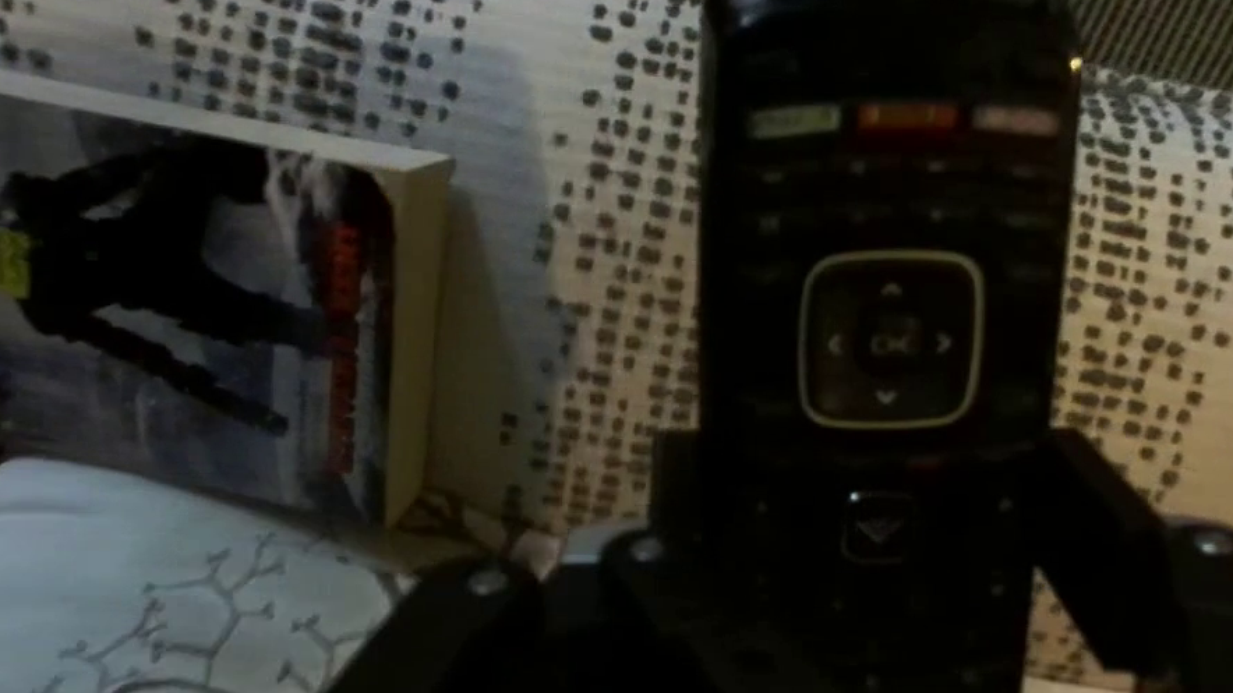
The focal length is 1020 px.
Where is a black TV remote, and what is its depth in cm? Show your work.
Pixel: (893, 66)
Opposite edges: (699, 324), (1056, 335)
Size in pixels = sqrt((1056 - 699)^2 + (335 - 324)^2) = 357 px
Real size: about 5.3 cm
Distance = focal length * real size / size in pixels = 1020 * 5.3 / 357 = 15.1 cm
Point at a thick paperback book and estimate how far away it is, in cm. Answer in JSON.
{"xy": [124, 275], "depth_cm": 27.5}
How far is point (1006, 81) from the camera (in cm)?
14.0
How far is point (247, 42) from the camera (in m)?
0.29
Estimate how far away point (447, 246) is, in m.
0.29
